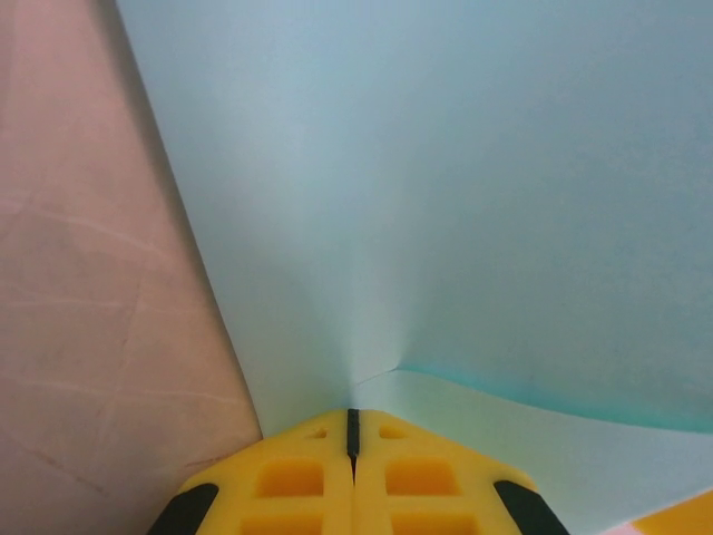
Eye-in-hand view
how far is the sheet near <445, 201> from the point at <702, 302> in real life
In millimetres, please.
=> Roughly 80 millimeters.
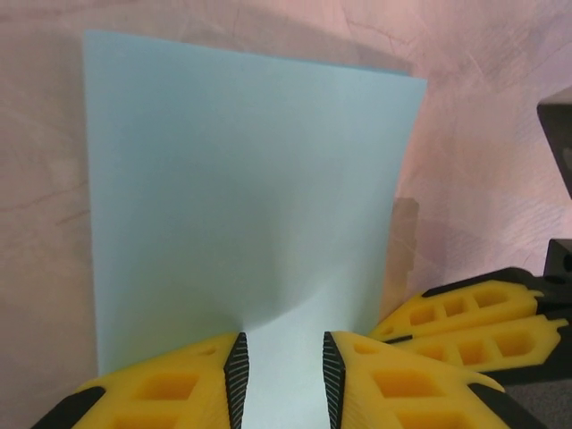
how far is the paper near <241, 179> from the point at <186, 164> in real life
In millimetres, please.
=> Roughly 14 millimeters.
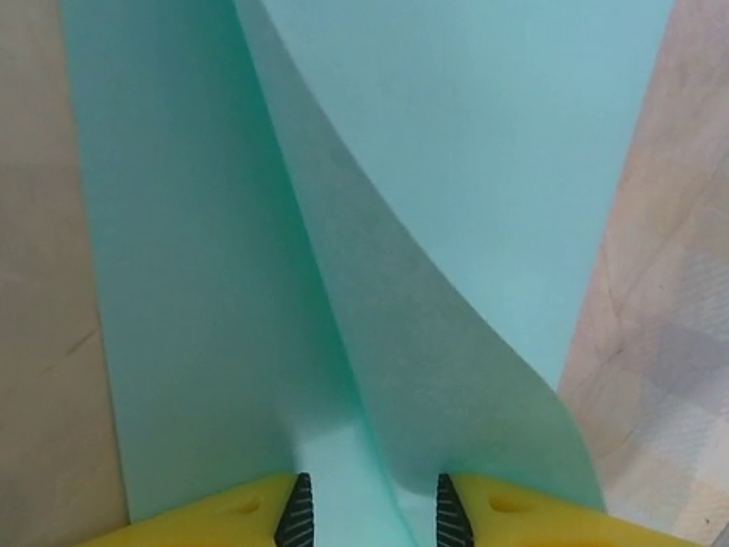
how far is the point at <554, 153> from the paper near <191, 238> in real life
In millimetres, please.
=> Roughly 70 millimeters.
